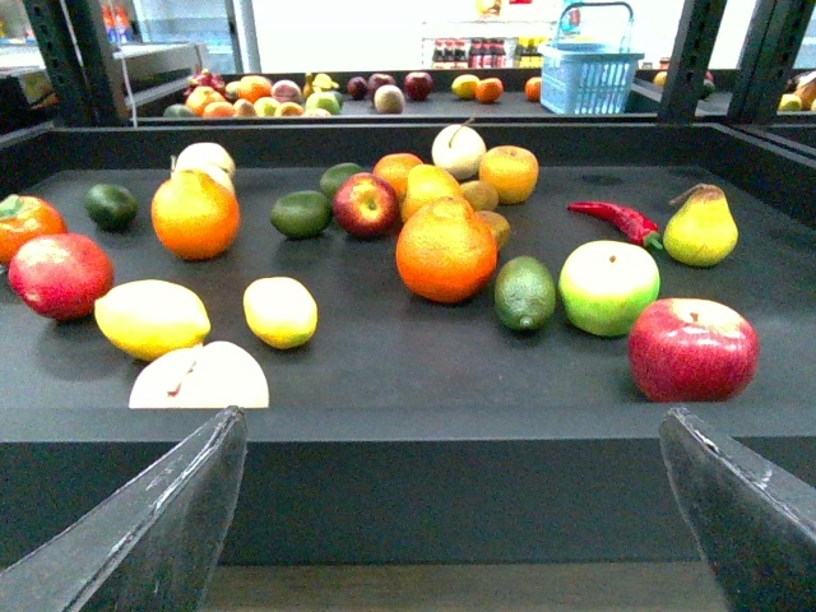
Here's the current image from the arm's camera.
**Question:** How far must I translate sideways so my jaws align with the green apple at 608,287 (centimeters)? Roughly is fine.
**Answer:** 16 centimeters right

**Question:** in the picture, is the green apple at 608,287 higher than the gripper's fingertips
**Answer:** Yes

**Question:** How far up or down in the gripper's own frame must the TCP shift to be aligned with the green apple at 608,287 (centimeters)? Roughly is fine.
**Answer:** 13 centimeters down

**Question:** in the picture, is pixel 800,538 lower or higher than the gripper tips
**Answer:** Lower

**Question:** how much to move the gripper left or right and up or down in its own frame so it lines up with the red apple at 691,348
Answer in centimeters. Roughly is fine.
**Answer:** 18 centimeters right; 12 centimeters down

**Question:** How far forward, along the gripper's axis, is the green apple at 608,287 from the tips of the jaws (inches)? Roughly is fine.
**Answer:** Roughly 12 inches

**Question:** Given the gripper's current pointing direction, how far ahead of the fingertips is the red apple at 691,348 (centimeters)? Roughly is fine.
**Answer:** Roughly 20 centimeters

